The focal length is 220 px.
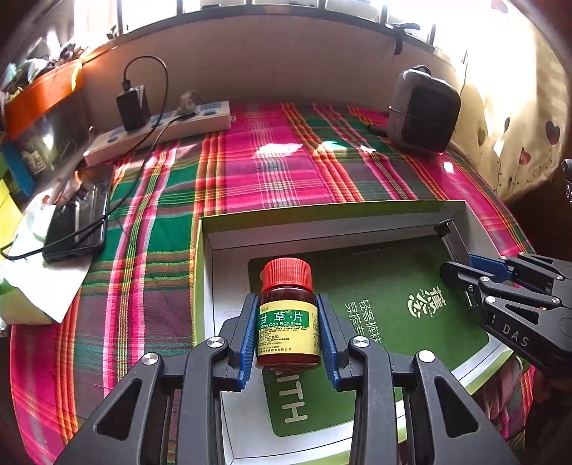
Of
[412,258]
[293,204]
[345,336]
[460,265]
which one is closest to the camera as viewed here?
[345,336]

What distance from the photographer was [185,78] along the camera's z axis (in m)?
0.315

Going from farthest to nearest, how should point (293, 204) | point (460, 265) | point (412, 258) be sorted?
1. point (293, 204)
2. point (412, 258)
3. point (460, 265)

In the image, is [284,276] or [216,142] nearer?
[284,276]

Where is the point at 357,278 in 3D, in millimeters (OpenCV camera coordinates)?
(52, 25, 150)

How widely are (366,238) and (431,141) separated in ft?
0.797

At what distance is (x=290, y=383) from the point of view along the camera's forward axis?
10.6 centimetres

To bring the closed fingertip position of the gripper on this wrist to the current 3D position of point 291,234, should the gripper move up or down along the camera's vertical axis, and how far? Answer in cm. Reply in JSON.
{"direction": "up", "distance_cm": 4.1}

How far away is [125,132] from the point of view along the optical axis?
0.814 feet

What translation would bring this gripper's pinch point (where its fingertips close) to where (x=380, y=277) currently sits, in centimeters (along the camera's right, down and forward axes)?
(7.1, -1.0, 2.1)

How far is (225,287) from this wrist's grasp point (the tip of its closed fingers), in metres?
0.041

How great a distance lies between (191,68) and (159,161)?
25.2 centimetres

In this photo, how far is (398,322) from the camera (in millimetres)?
130

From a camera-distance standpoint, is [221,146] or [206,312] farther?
[221,146]

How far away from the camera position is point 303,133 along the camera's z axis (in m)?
0.284

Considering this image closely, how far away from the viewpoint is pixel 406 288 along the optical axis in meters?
0.146

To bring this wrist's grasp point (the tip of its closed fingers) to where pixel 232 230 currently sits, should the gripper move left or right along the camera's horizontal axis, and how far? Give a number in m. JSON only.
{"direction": "left", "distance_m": 0.034}

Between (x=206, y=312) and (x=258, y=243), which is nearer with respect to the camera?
(x=206, y=312)

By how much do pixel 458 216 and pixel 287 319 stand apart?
0.208 meters

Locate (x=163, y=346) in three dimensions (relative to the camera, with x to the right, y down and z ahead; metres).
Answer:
(-0.077, 0.066, 0.113)

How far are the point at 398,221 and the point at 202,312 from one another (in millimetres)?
160

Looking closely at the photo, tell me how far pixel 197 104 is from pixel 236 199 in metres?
0.246

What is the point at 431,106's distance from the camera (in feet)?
0.721

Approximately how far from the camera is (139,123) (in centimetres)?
24.7

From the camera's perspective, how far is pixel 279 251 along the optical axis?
0.521ft

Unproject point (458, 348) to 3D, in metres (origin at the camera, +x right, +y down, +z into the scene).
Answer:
(0.133, 0.081, 0.115)

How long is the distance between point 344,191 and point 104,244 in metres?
0.238
